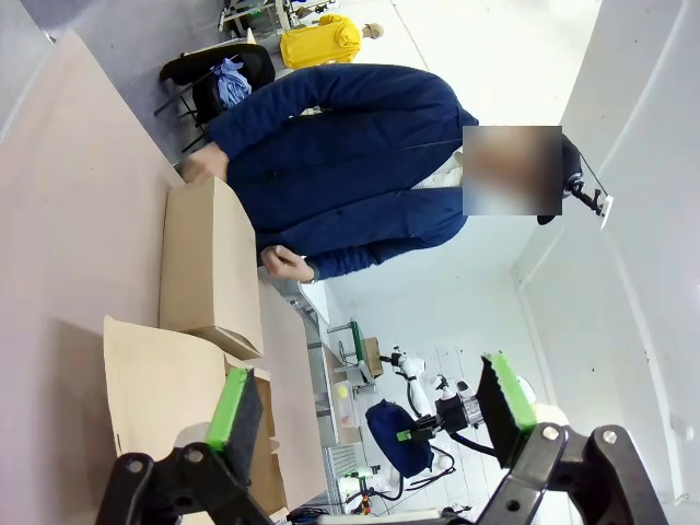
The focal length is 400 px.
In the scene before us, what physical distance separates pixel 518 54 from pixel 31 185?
3.618 metres

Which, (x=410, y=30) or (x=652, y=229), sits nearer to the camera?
(x=652, y=229)

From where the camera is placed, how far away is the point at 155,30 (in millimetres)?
2013

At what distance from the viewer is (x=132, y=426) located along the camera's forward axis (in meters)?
0.288

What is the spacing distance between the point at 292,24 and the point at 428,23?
1.206m

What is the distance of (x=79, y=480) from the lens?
0.867 feet

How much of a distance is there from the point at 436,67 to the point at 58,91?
11.064 ft

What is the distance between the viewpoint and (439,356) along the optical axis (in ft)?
12.308

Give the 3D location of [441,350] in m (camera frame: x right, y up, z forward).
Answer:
(0.899, -0.807, 3.771)

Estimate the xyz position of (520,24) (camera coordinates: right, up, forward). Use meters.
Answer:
(1.447, 2.070, 2.705)

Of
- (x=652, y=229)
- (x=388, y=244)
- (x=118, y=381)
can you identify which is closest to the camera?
(x=118, y=381)

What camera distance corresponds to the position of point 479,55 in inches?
116.54

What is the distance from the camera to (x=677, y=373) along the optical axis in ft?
6.003

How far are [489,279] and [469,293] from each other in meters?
0.288

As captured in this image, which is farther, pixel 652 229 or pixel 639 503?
pixel 652 229

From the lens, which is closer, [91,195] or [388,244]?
[91,195]

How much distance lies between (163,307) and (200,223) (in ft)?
0.428

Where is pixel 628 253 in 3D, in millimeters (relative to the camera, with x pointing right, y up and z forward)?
(1992, 108, 2348)

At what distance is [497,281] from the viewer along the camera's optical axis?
4066 mm

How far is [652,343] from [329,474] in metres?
2.280

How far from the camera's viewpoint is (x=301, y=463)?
0.937m

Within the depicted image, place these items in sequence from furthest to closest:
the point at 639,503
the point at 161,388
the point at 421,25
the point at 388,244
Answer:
the point at 421,25, the point at 388,244, the point at 161,388, the point at 639,503

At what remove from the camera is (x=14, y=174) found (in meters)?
0.261
